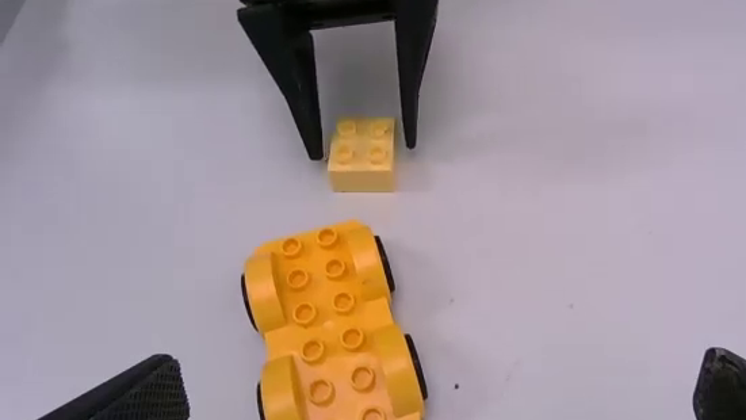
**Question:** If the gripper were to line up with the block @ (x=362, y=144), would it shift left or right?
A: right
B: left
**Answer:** B

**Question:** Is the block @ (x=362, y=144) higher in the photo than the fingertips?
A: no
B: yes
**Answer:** B

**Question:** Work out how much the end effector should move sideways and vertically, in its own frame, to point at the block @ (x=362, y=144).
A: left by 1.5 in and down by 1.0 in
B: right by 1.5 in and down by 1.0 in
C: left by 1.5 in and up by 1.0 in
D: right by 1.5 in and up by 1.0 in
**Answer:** A

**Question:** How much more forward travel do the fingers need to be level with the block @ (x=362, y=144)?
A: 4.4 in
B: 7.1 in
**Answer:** B

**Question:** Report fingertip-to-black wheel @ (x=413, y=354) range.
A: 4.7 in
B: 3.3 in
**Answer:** A

